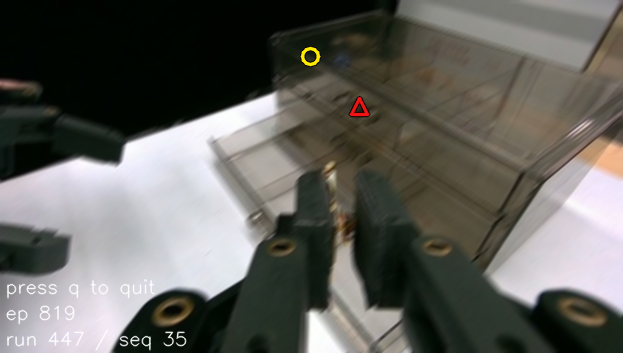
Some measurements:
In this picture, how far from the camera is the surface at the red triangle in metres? 0.219 meters
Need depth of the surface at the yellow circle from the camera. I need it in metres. 0.246 meters
